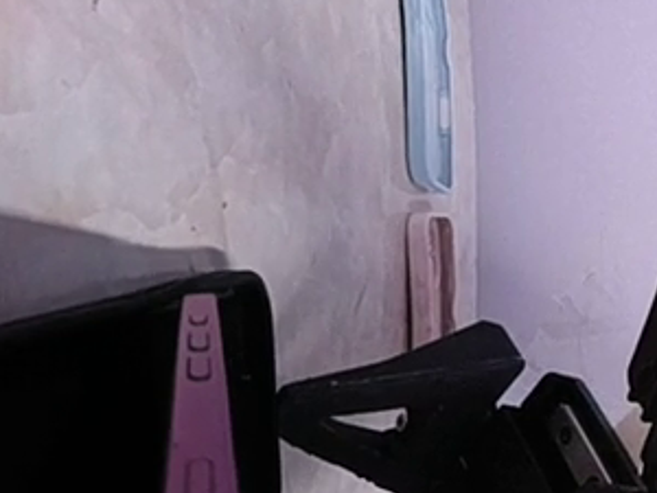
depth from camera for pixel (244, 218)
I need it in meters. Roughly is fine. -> 0.22 m or so.
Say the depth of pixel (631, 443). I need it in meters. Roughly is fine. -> Depth: 0.22 m.
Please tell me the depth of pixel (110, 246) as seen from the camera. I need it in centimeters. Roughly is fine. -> Roughly 16 cm.
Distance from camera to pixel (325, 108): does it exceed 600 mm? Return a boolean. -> False
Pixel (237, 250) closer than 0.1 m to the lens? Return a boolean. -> False
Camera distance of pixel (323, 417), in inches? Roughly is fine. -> It's 9 in away.
